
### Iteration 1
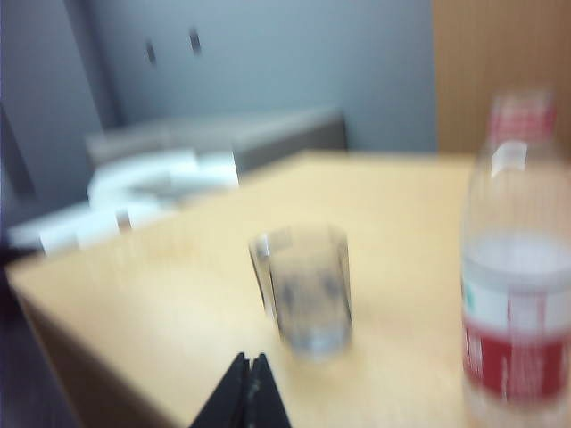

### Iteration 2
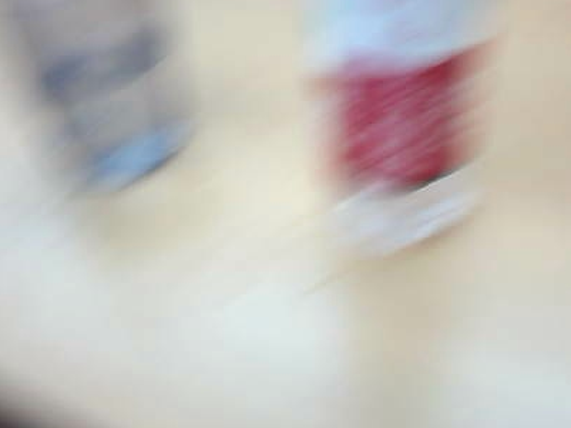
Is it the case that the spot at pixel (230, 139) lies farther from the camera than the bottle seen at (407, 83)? Yes.
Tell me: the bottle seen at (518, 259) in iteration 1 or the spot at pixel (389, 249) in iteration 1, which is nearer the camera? The bottle seen at (518, 259) in iteration 1.
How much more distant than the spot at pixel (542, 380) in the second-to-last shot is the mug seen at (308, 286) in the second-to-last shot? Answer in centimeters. Approximately 10.2cm.
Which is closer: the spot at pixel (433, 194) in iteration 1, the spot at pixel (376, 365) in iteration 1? The spot at pixel (376, 365) in iteration 1.
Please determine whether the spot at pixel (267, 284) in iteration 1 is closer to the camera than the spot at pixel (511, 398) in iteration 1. No.
